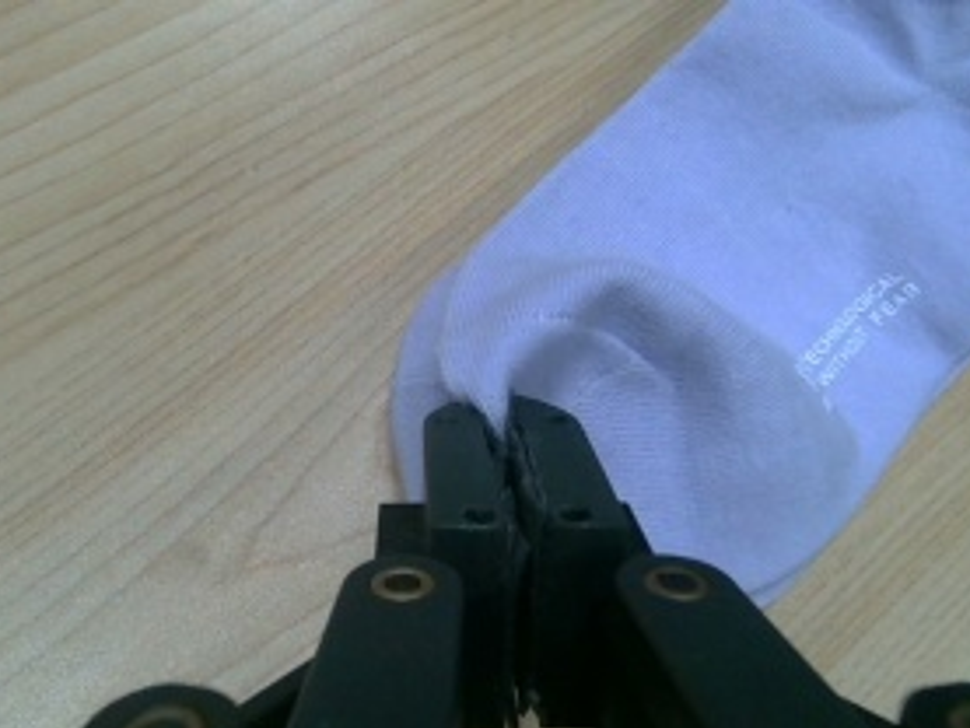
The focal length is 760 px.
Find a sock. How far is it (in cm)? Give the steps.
Location: (873, 173)
Edges: (635, 96), (930, 400)
Apparent size = sqrt((930 - 635)^2 + (400 - 96)^2) = 424 px
Actual size ≈ 8.5 cm
Depth = focal length * actual size / apparent size = 760 * 8.5 / 424 = 15.2 cm
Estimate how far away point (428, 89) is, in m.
0.168
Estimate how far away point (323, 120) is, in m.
0.162
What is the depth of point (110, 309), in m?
0.142
